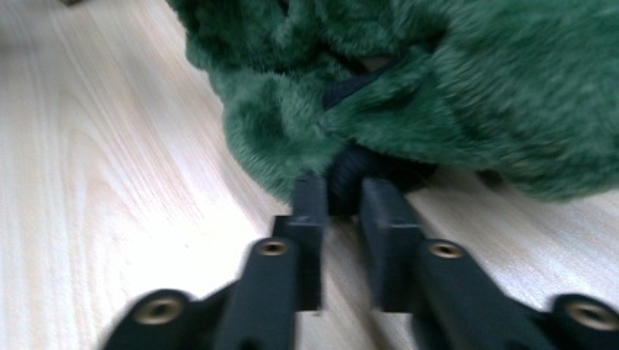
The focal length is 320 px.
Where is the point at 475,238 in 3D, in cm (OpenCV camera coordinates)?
(5.6, 2.2, 10.7)

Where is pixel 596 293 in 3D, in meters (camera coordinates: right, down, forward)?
(0.085, 0.035, 0.094)

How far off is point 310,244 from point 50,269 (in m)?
0.127

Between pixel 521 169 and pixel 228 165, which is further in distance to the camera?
pixel 228 165

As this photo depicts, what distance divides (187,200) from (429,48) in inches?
4.28

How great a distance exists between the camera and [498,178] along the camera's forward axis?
0.116 metres

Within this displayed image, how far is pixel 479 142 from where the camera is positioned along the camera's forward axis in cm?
8.4

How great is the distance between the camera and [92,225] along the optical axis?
0.455 feet

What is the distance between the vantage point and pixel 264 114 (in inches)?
4.10

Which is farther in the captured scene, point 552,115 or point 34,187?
point 34,187

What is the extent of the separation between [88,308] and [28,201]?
0.238ft

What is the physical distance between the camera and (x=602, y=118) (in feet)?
0.235

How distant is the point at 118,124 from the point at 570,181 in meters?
0.193

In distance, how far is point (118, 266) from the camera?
0.126 m

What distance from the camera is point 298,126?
0.101 m

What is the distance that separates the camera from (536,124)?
0.077 metres

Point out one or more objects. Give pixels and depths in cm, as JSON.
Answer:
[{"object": "toy", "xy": [351, 178], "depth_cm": 9.1}]

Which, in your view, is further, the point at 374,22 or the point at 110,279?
the point at 110,279
